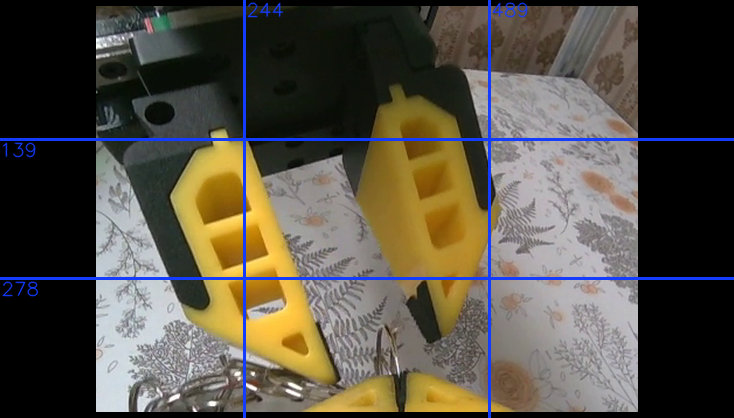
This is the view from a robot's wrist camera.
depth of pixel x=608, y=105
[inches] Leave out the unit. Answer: 30.4
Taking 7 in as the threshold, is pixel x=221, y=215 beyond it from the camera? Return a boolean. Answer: False
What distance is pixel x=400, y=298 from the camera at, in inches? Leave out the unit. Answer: 14.4
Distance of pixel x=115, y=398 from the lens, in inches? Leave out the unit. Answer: 10.8
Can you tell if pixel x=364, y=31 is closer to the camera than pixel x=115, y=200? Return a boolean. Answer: True
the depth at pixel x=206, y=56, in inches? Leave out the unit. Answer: 4.3
